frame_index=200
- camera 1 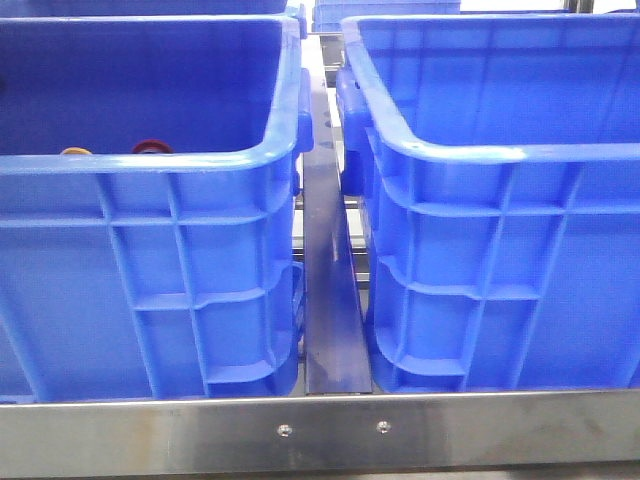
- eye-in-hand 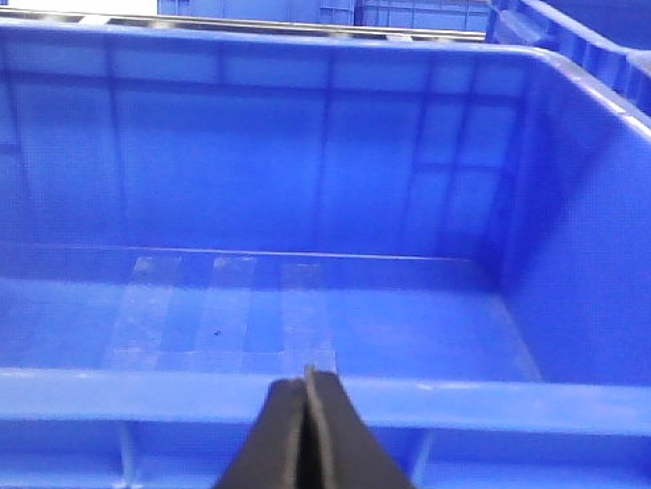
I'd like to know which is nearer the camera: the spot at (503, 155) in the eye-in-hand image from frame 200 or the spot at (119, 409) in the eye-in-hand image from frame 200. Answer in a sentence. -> In the depth comparison of the spot at (503, 155) in the eye-in-hand image from frame 200 and the spot at (119, 409) in the eye-in-hand image from frame 200, the closer one is the spot at (119, 409) in the eye-in-hand image from frame 200.
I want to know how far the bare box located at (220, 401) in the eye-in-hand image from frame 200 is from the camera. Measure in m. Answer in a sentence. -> The depth of the bare box located at (220, 401) in the eye-in-hand image from frame 200 is 0.13 m.
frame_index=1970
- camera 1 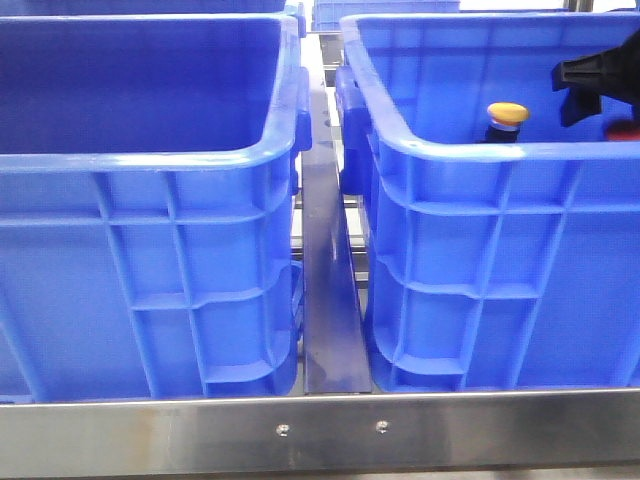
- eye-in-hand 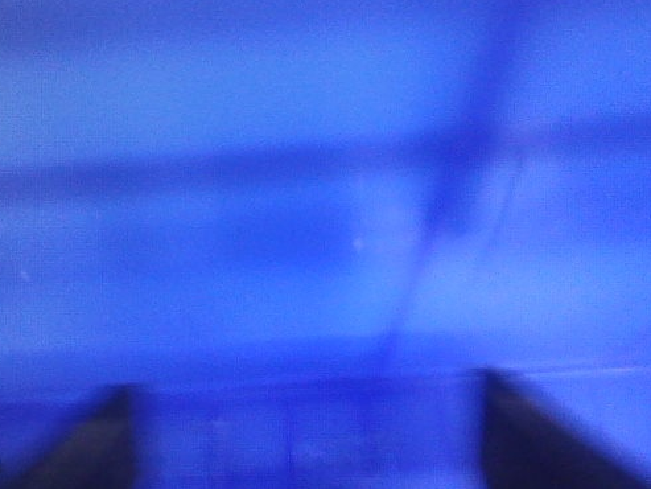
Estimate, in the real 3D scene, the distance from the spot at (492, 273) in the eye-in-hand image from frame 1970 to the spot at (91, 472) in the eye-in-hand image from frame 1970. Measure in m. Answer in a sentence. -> The actual distance between the spot at (492, 273) in the eye-in-hand image from frame 1970 and the spot at (91, 472) in the eye-in-hand image from frame 1970 is close to 0.07 m.
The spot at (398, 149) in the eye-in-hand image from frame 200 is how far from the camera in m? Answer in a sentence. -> The scene depth at the spot at (398, 149) in the eye-in-hand image from frame 200 is 0.43 m.
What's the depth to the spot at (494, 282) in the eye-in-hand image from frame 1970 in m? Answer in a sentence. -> The spot at (494, 282) in the eye-in-hand image from frame 1970 appears at a camera distance of 0.11 m.
